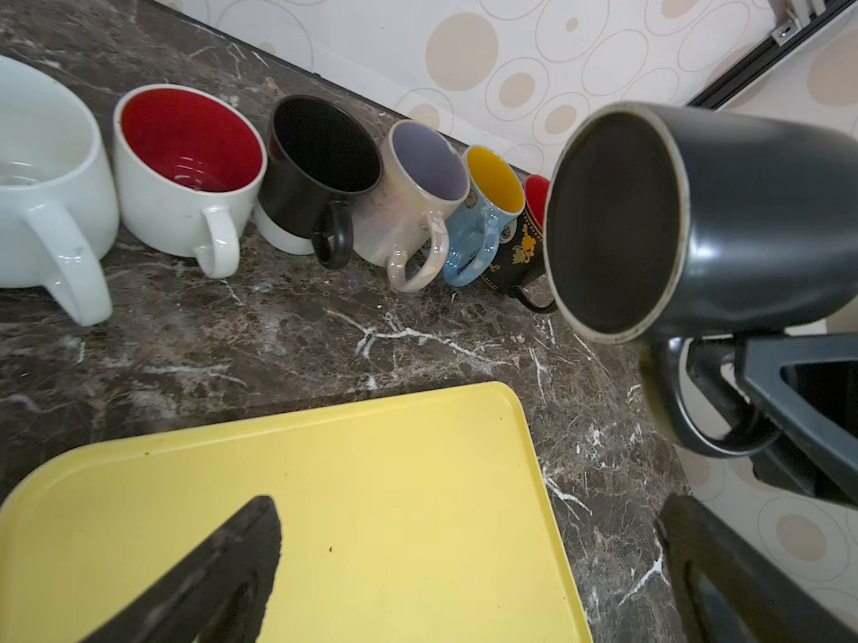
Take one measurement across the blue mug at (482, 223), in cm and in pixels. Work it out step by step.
Actual span ≈ 14.6 cm
Edge pixels: (467, 285), (499, 157)
Span in the image = sqrt((499 - 467)^2 + (285 - 157)^2) = 132 px
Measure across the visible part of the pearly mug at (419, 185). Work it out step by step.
Actual span ≈ 13.4 cm
Edge pixels: (385, 268), (441, 135)
Span in the image = sqrt((441 - 385)^2 + (268 - 135)^2) = 144 px
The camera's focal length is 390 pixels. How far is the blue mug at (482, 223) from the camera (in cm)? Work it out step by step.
Distance = focal length * actual span / span in the image = 390 * 14.6 / 132 = 43.1 cm
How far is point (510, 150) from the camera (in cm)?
72.2
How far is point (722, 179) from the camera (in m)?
0.11
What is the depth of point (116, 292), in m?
0.26
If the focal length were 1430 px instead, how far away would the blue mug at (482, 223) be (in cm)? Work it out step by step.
Distance = focal length * actual span / span in the image = 1430 * 14.6 / 132 = 158.2 cm
